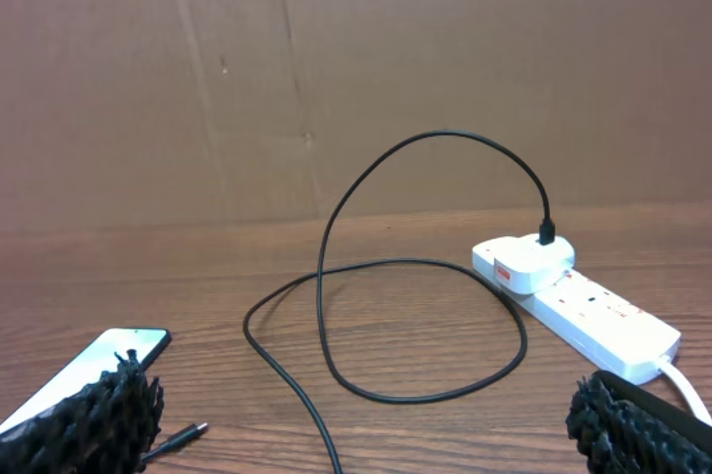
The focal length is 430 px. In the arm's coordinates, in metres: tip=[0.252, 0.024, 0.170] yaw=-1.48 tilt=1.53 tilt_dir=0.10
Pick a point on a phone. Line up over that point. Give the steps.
Phone: at (148, 340)
Where the gripper would land: below the picture
Error right in the picture ~ -0.238 m
Error up in the picture ~ 0.247 m
Picture right, in the arm's axes = (cos(yaw), sin(yaw)) = (cos(-1.48), sin(-1.48)) = (0.091, -0.996)
Picture up, in the arm's axes = (-sin(yaw), cos(yaw)) = (0.996, 0.091)
Move = error right * picture right + error up * picture up = -0.238 * (0.091, -0.996) + 0.247 * (0.996, 0.091) = (0.224, 0.260) m
Goal = tip + move = (0.252, 0.024) + (0.224, 0.260) = (0.476, 0.284) m
Distance to move = sqrt(0.224**2 + 0.260**2) = 0.343 m
Lined up to begin with (within 0.02 m)? 0.343 >= 0.02, so no
